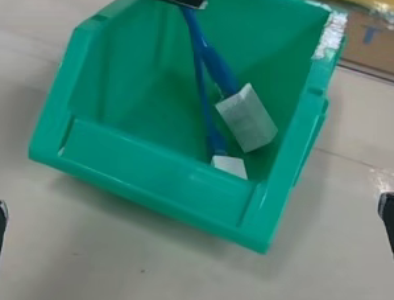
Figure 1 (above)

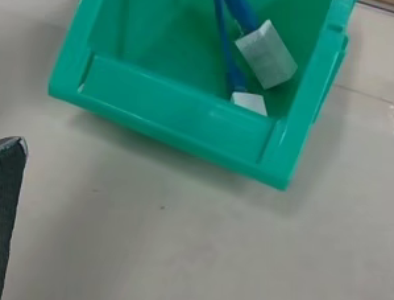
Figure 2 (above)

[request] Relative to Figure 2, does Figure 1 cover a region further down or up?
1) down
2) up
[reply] 2
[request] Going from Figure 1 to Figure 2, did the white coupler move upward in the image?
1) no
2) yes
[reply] 2
